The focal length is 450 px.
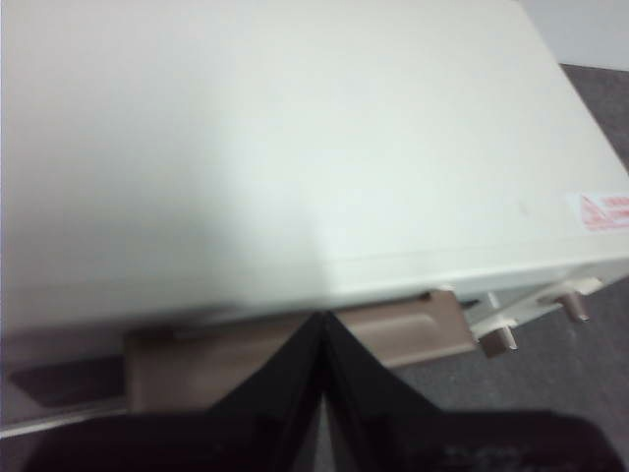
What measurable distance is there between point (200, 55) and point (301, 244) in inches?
4.17

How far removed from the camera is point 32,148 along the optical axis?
0.16 metres

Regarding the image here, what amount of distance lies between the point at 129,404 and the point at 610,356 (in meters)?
0.49

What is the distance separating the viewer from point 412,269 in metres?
0.19

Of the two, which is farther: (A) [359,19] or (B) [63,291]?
(A) [359,19]

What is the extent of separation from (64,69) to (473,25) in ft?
0.80

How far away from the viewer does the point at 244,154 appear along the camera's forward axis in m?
0.19

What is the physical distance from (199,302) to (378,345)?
72 millimetres

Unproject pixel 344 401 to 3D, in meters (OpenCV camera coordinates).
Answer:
(0.004, 0.032, 0.088)

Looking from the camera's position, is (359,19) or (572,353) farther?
(572,353)

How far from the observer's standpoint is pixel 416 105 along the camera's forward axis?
0.24 m

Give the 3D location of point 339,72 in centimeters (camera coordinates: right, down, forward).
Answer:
(0.9, -8.6, 23.2)

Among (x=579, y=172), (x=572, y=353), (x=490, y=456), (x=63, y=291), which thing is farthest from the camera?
(x=572, y=353)

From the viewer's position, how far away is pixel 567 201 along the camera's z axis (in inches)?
9.31

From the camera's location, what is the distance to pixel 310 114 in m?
0.21

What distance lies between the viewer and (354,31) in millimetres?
253

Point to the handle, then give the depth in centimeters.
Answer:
(249,352), 15.7 centimeters

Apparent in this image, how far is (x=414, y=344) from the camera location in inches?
7.17
